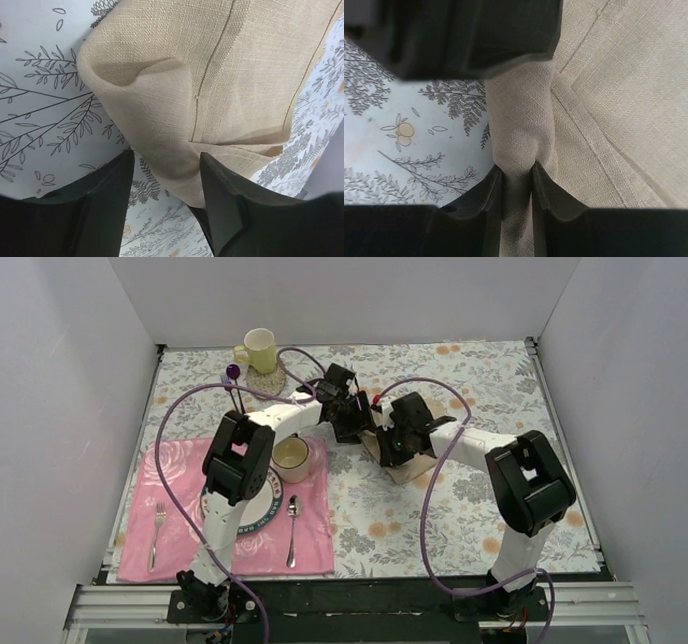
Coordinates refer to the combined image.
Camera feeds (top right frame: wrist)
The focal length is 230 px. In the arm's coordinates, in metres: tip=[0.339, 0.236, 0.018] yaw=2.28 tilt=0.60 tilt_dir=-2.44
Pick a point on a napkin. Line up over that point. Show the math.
Napkin: at (623, 102)
Going straight down, the gripper lands at: (518, 167)
Offset right in the picture ≈ 0.064 m
Offset up in the picture ≈ 0.044 m
Picture right, in the arm's axes = (cos(yaw), sin(yaw)) = (cos(2.28), sin(2.28)) = (-0.651, 0.759)
Picture up, in the arm's axes = (-sin(yaw), cos(yaw)) = (-0.759, -0.651)
Move = offset right × picture right + offset up × picture up = 0.064 × (-0.651, 0.759) + 0.044 × (-0.759, -0.651) = (-0.075, 0.020) m
Target = tip + move = (0.339, 0.236) + (-0.075, 0.020) = (0.264, 0.256) m
Length of the move = √((-0.075)² + 0.020²) = 0.078 m
Lined up before moving (within 0.02 m)? 0.078 ≥ 0.02, so no
